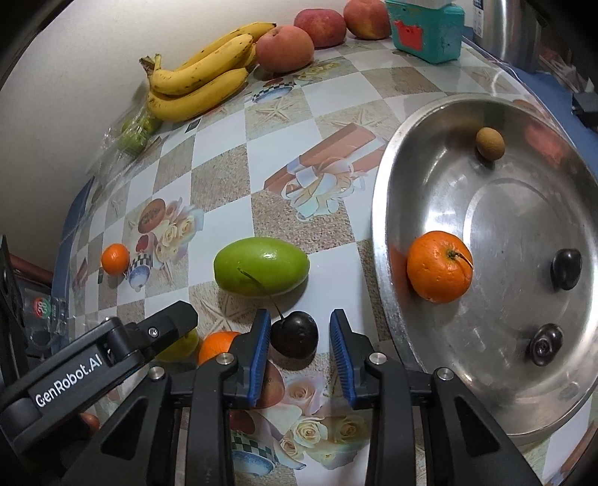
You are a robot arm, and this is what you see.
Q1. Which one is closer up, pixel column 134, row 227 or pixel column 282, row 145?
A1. Pixel column 282, row 145.

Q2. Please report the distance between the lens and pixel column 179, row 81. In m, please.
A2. ~0.200 metres.

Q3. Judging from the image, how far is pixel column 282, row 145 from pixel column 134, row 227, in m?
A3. ~0.198 metres.

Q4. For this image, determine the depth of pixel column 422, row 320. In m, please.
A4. ~0.099 metres.

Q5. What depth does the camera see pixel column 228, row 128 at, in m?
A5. ~0.206 metres.

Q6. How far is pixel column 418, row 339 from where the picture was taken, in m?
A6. ~0.089 metres.

